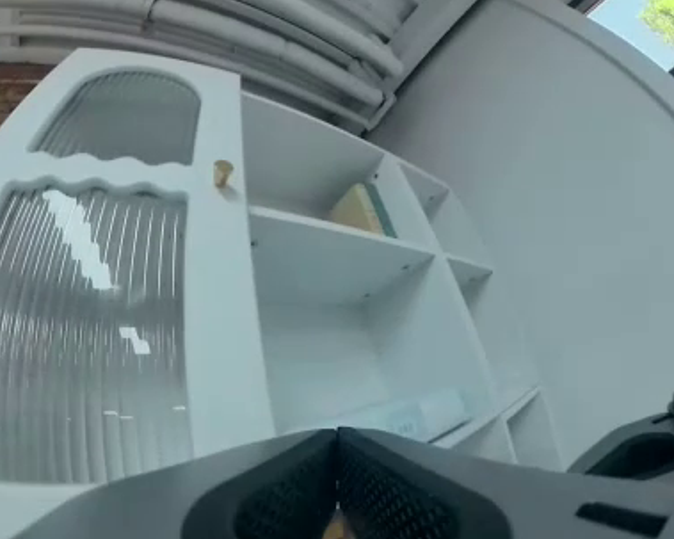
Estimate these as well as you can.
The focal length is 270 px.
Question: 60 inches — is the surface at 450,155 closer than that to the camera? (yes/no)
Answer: Yes

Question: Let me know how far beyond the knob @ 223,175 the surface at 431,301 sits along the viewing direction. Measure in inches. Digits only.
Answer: 10.9

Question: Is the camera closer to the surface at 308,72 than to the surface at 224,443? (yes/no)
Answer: No

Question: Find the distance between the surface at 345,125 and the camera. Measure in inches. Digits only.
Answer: 55.9

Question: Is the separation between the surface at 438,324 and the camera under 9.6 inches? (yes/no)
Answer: No

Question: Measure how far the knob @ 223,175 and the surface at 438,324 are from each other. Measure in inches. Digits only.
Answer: 18.4

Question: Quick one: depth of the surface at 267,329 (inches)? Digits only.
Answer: 19.9

